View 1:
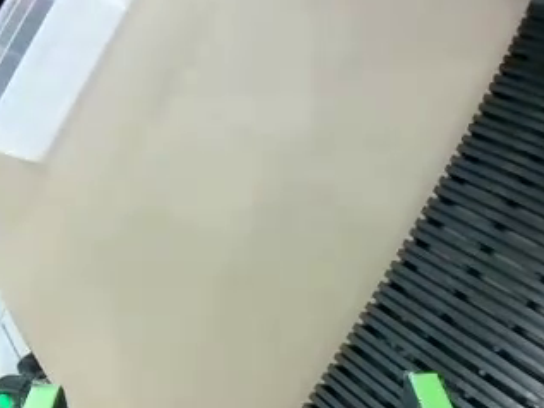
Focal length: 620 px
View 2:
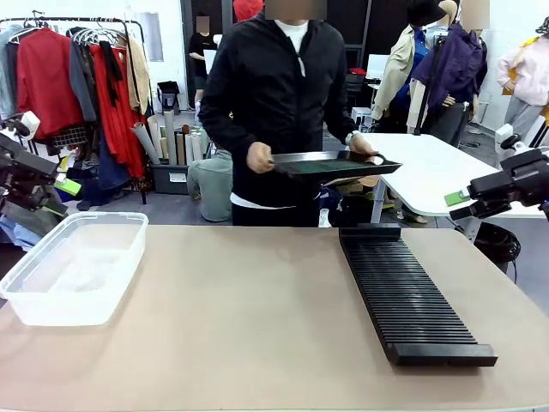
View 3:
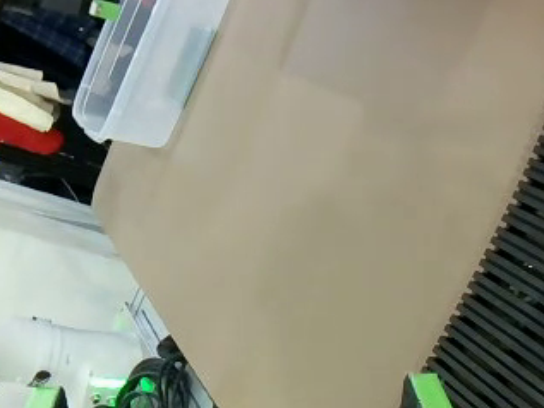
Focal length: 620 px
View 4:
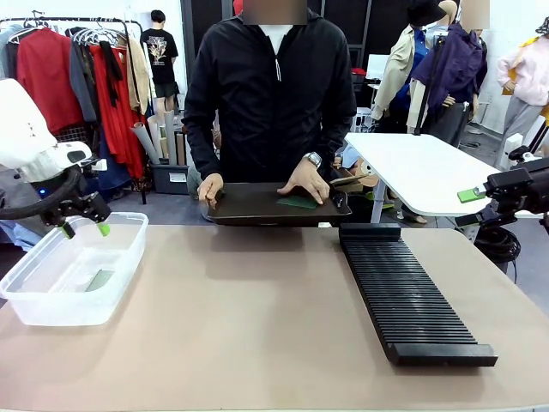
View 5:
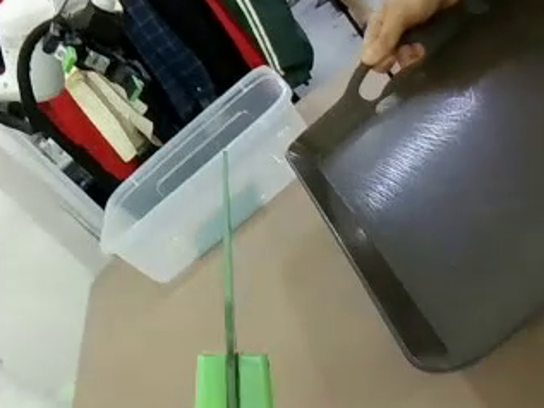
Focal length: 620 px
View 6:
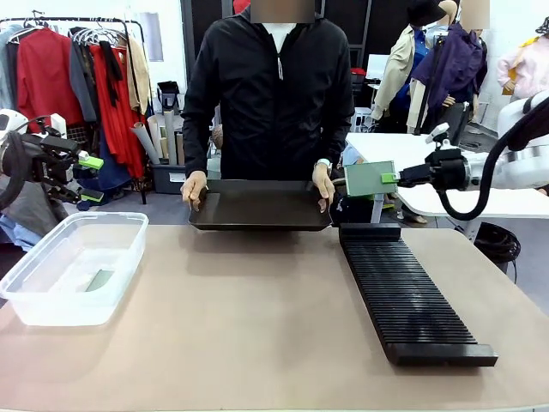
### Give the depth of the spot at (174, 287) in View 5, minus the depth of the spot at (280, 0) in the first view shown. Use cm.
21.7cm

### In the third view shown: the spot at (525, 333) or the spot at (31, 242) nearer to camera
the spot at (525, 333)

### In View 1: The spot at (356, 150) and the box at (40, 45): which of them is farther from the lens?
the box at (40, 45)

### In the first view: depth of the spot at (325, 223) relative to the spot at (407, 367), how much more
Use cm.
10.6cm

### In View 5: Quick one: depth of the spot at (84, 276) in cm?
206.5cm

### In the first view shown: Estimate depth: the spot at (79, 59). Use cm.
77.2cm

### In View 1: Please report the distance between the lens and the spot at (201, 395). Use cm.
48.3cm

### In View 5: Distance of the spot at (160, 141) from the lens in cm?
206.5cm

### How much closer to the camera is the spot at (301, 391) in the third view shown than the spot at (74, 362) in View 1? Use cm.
10.1cm

